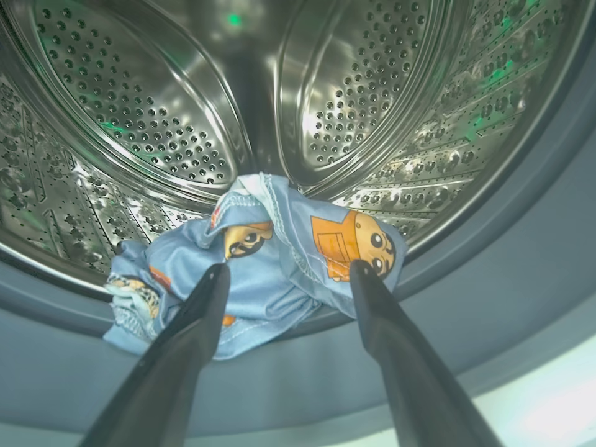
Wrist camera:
Question: Find out if pixel 358,143 is farther than 30 in from the camera
Answer: nope

Question: Find out if pixel 360,128 is farther than 33 in from the camera
Answer: nope

Question: Find out if pixel 361,153 is farther than 7.3 in from the camera
Answer: yep

